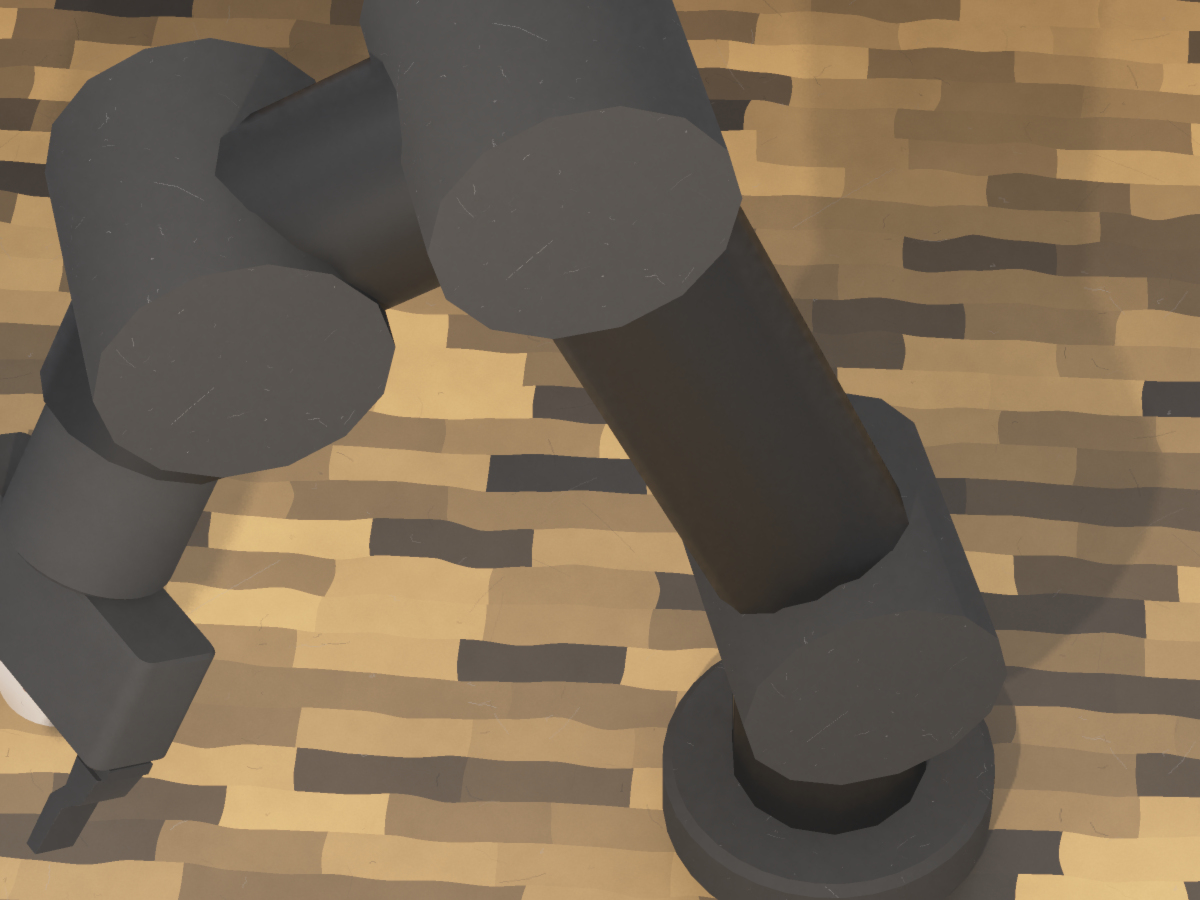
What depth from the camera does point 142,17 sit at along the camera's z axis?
2.004 metres

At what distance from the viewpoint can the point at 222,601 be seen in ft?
5.767

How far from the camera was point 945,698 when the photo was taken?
1.546m

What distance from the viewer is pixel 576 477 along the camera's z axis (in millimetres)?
1801

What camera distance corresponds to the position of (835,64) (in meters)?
1.973

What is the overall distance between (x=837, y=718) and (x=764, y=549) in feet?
0.306

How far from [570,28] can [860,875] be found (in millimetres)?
461

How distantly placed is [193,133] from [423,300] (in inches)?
19.75

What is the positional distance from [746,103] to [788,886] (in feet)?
1.593

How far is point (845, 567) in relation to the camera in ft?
4.925

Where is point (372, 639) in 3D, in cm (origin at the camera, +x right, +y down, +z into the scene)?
(-9.9, 8.2, 174.2)

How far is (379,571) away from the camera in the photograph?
176.7 centimetres

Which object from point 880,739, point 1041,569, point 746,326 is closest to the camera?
point 746,326

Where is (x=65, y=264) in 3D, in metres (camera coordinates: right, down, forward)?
(-0.187, -0.065, 1.405)

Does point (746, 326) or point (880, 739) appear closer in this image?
point (746, 326)

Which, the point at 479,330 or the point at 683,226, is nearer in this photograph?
the point at 683,226

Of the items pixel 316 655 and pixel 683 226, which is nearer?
pixel 683 226

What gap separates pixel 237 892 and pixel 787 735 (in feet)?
0.856

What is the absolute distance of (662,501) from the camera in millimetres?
1484

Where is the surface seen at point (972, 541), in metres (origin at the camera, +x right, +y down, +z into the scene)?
(0.164, 0.040, 1.773)

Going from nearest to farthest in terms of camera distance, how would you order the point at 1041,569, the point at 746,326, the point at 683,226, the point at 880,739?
the point at 683,226, the point at 746,326, the point at 880,739, the point at 1041,569

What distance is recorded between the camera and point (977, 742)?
1.657m

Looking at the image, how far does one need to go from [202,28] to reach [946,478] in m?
0.463
